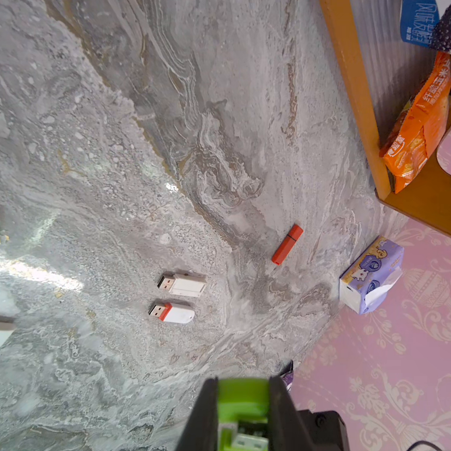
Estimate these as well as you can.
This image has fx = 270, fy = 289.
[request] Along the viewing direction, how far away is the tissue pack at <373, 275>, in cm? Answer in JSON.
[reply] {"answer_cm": 53.3}
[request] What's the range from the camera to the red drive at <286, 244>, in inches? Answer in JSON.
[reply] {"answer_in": 13.8}
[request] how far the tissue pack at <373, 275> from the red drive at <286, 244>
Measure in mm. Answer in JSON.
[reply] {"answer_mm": 278}
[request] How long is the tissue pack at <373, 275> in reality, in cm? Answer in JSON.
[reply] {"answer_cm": 16.0}
